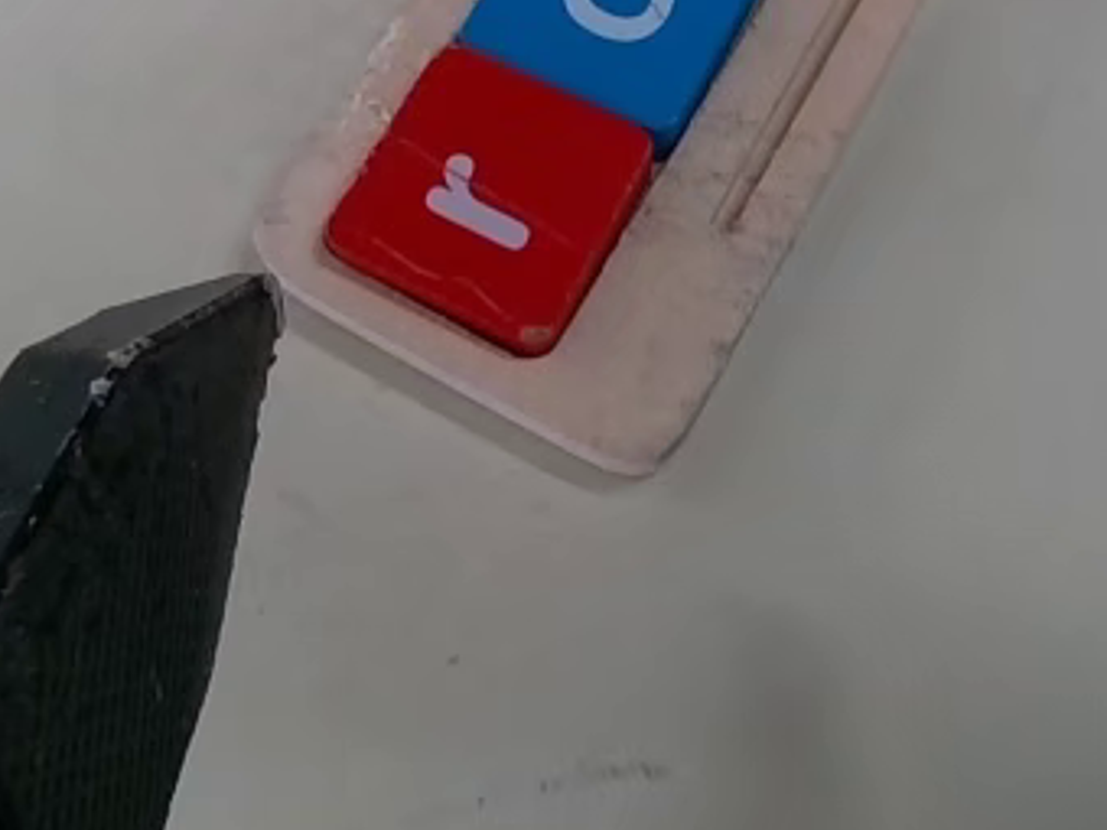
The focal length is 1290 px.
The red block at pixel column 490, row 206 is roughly 31mm across.
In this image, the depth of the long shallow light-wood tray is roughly 152mm.
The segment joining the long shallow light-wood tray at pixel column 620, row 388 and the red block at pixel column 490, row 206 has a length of 27mm.
